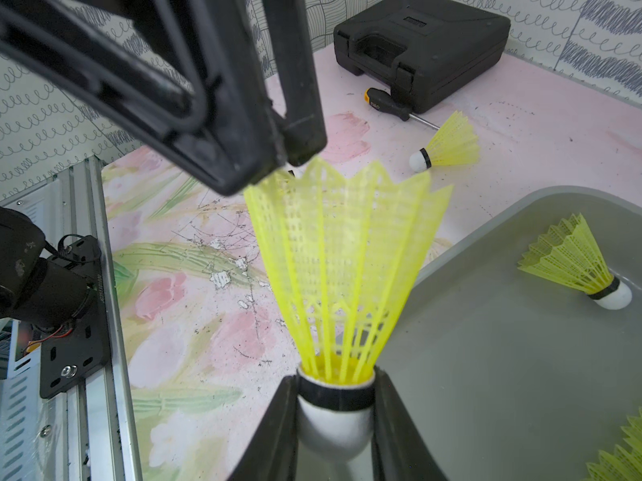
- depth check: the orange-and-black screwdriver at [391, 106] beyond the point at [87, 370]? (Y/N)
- Y.
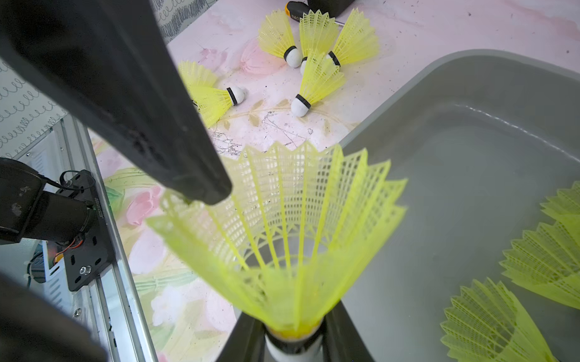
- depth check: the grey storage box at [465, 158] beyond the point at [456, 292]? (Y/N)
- Y.
